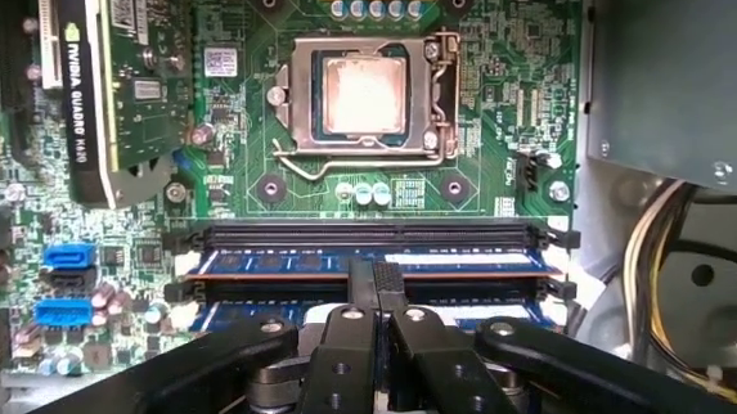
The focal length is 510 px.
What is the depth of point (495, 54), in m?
0.204
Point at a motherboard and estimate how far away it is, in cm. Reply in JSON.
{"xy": [284, 25], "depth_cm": 20.2}
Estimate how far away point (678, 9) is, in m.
0.160
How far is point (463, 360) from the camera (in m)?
0.096
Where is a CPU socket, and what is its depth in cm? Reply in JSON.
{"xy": [364, 98], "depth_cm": 20.1}
